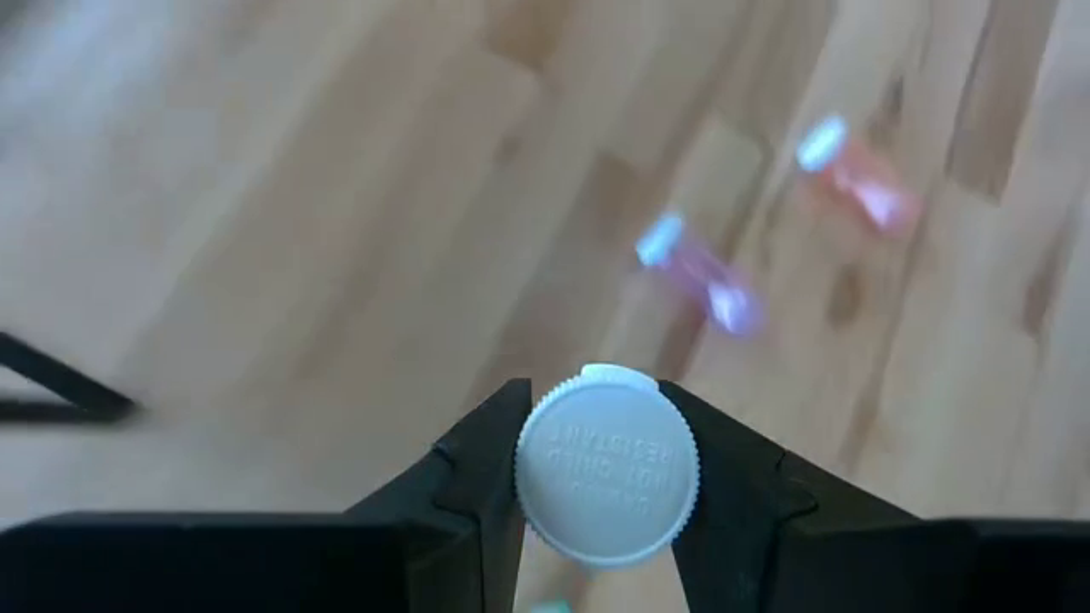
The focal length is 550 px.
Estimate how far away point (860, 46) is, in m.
0.326
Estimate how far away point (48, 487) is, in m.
0.217
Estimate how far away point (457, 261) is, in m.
0.261
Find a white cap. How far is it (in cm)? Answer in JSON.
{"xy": [605, 464], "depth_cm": 7.6}
